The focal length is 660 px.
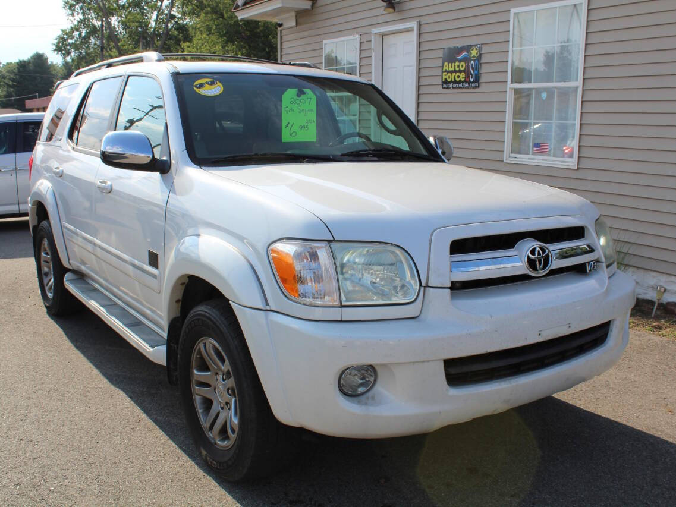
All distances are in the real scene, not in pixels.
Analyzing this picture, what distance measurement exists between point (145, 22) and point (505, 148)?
144 feet

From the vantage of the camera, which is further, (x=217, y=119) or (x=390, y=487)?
(x=217, y=119)

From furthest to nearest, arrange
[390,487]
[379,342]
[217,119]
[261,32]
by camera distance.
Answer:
[261,32]
[217,119]
[390,487]
[379,342]

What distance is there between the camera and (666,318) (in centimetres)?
577

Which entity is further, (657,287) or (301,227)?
(657,287)

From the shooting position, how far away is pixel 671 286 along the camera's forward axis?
240 inches

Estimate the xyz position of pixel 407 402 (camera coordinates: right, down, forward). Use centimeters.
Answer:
(26, 56, 249)

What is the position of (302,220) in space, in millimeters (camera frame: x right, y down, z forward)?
(-135, -126, 2539)

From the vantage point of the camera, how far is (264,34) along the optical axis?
109 feet

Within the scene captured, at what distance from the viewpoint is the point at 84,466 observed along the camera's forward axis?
3.18 meters

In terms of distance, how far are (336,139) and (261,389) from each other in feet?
5.81

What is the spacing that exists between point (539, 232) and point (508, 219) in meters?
0.21

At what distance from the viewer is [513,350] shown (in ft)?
8.84

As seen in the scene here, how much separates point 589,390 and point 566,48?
422 centimetres

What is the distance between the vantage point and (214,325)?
2.81m

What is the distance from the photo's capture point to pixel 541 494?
116 inches

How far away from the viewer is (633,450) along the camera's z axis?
338 cm

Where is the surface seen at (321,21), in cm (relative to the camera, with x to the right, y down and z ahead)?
(-27, -387, 1095)

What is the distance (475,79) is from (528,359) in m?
6.02

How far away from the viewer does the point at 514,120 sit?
25.3ft

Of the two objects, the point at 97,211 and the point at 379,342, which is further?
the point at 97,211

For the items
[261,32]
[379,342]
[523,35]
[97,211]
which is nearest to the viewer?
[379,342]

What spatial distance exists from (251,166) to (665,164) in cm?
441
